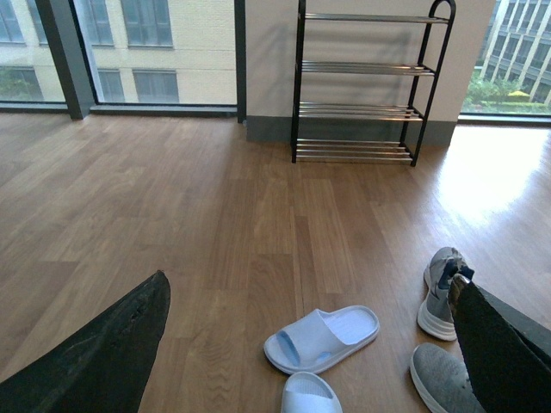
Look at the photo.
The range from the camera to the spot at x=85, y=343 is 0.069 m.
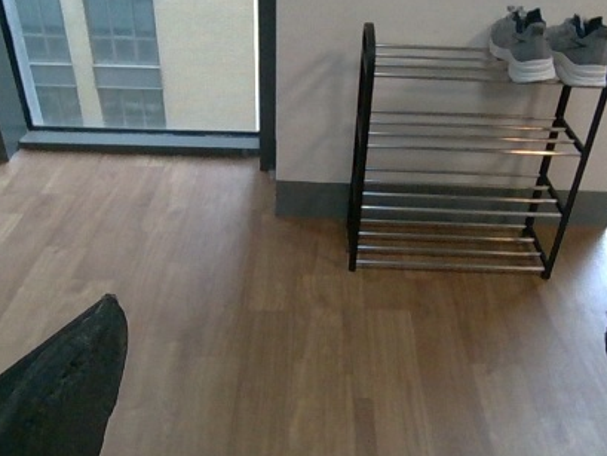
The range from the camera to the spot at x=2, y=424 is 0.071 m.
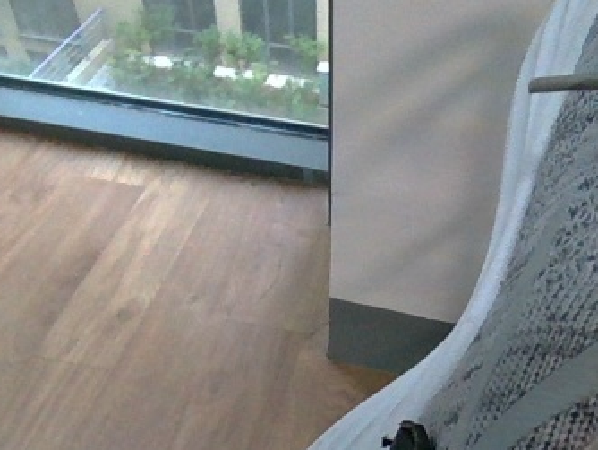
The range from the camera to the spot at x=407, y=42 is 0.560 m.
